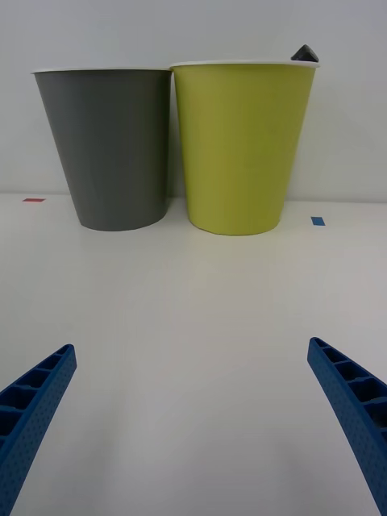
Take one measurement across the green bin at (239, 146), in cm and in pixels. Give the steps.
Real size: about 23.0 cm
Edge pixels: (245, 62), (246, 234)
Size in pixels = sqrt((246 - 245)^2 + (234 - 62)^2) = 172 px
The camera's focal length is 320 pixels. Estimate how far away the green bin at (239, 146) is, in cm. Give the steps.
Distance from the camera = focal length * real size / size in pixels = 320 * 23.0 / 172 = 42.8 cm
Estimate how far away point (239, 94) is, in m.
0.379
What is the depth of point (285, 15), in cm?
48.3
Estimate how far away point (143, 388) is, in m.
0.247
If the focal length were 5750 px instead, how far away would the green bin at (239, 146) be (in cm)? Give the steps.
Distance from the camera = focal length * real size / size in pixels = 5750 * 23.0 / 172 = 768.9 cm
